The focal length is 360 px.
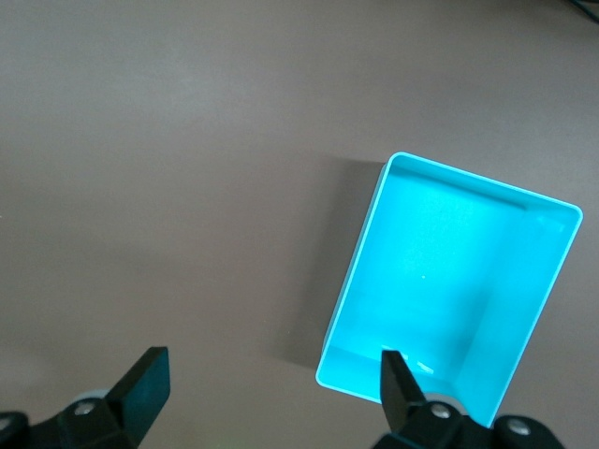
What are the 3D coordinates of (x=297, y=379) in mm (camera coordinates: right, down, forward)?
(-8, 249, 586)

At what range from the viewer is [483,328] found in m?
0.539

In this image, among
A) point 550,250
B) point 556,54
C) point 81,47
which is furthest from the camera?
point 81,47

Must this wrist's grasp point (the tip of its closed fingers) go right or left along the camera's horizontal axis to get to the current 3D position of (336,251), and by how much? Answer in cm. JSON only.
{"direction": "right", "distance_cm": 6.3}

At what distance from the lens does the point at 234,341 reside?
1.917 feet

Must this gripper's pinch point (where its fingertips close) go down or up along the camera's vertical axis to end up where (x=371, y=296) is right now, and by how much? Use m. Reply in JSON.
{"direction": "down", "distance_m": 0.048}

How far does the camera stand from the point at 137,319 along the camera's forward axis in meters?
0.590

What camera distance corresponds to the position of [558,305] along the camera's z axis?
1.772ft

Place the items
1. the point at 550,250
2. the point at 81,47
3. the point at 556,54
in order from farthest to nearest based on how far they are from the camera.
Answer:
1. the point at 81,47
2. the point at 556,54
3. the point at 550,250

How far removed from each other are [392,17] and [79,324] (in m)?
0.681

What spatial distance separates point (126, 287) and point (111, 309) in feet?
0.155

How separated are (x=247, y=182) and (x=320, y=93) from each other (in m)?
0.169

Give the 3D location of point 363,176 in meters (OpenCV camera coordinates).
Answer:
(0.091, -0.073, 0.533)

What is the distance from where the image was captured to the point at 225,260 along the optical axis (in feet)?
1.855

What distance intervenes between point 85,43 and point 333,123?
38.7cm

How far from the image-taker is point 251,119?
53.2 centimetres

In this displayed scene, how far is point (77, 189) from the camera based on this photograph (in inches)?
22.27

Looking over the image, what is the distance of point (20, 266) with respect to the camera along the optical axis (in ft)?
1.939

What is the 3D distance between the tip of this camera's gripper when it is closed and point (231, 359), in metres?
0.466

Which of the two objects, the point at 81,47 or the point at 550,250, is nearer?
the point at 550,250

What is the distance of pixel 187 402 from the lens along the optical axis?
0.606 m

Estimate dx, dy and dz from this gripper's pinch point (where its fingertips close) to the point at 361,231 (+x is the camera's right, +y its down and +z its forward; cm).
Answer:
(9.8, -5.2, 36.6)

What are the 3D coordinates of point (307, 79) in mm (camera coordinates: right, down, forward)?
(8, -210, 518)

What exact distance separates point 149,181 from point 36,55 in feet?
0.815

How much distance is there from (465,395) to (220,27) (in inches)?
25.32

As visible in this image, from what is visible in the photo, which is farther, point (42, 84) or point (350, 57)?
point (42, 84)
